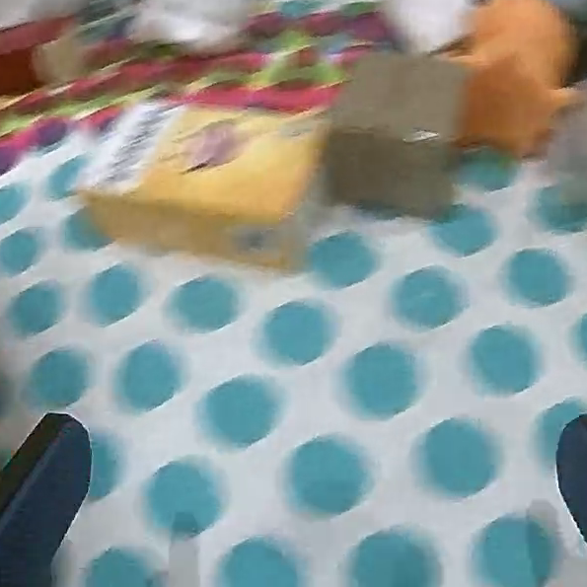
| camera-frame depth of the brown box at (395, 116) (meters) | 0.200 |
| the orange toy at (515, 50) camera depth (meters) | 0.217 |
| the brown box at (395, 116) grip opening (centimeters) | 4.2 |
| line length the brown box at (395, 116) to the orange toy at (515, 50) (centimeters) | 6.1 |
